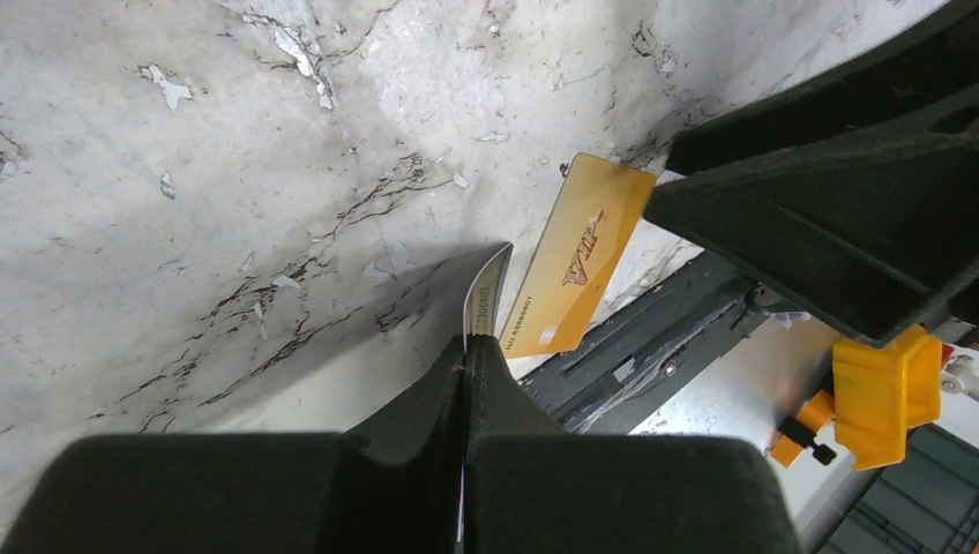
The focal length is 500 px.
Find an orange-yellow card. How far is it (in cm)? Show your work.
Position in the image: (606, 189)
Opposite edges: (538, 353), (617, 164)
Span in pixels = √((617 − 538)² + (353 − 164)²) = 205 px
Real span ≈ 8.5 cm
Depth = focal length × real span ÷ span in pixels = 500 × 8.5 ÷ 205 = 20.7 cm
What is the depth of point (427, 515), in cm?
5.6
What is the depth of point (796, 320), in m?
0.464
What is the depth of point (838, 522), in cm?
199.1
